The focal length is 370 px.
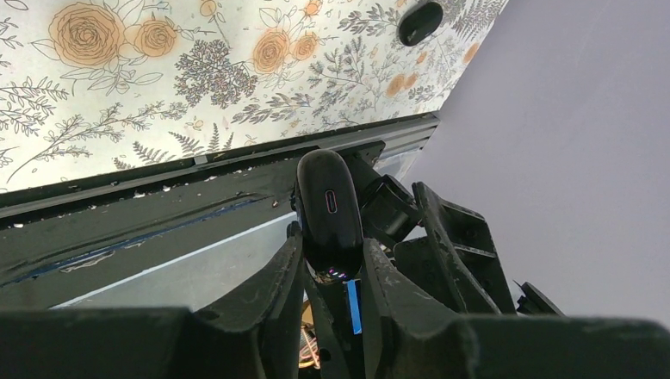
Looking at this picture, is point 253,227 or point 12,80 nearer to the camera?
point 12,80

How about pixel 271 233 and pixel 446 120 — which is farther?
pixel 446 120

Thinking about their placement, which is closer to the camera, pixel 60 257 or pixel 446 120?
pixel 60 257

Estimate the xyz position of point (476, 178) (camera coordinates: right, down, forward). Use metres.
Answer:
(0.298, -0.023, 0.778)

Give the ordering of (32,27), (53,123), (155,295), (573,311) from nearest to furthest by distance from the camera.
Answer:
(155,295)
(32,27)
(53,123)
(573,311)

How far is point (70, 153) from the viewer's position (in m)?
0.264

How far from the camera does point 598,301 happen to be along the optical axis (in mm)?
683

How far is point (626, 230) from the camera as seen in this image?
2.062 ft

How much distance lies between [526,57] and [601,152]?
0.210m

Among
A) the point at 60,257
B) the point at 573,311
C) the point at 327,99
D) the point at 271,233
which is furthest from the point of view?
the point at 573,311

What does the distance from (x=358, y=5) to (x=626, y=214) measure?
1.907 feet

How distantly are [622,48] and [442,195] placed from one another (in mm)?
409

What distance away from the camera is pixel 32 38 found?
20.4 cm

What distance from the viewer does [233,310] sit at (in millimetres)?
77

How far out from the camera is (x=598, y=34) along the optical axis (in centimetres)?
58.8

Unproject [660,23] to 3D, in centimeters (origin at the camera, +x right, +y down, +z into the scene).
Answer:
(48.0, -24.4, 54.1)

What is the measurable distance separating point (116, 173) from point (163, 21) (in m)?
0.133

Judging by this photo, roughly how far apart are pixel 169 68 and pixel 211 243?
10.12 inches

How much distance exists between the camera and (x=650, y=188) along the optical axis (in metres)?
0.594

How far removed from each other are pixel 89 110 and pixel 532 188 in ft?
2.355

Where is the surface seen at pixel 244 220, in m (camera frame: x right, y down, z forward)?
(-0.121, 0.042, 0.494)

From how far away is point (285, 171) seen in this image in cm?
48.7

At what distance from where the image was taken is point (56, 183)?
0.273m
